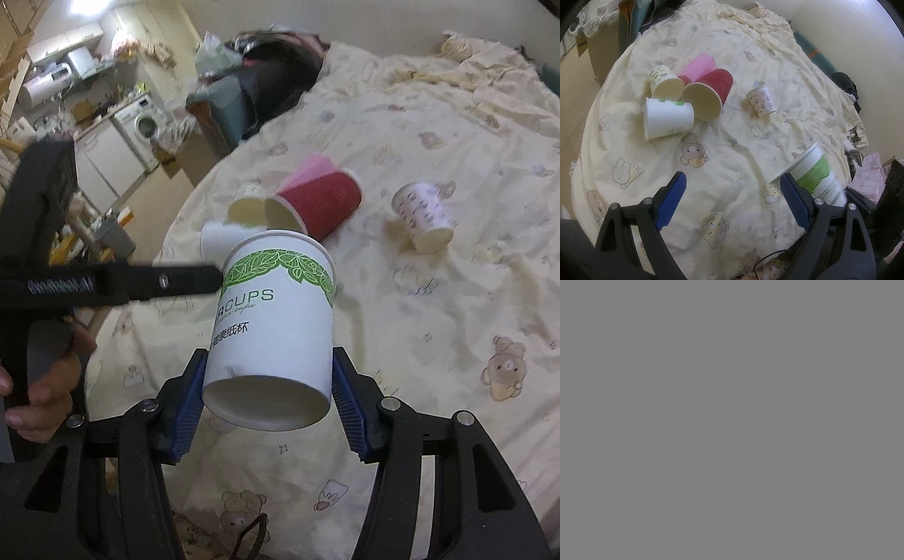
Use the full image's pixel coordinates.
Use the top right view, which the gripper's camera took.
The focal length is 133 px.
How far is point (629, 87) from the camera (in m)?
0.19
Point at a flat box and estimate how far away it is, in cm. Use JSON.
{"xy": [699, 66], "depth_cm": 26.2}
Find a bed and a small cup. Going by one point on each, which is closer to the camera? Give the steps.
Bed: at (732, 150), depth ≈ 26.8 cm
Small cup: at (761, 101), depth ≈ 31.7 cm
Comparison: 26.8 < 31.7
Answer: bed
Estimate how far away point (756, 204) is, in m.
0.23
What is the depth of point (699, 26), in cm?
41.2
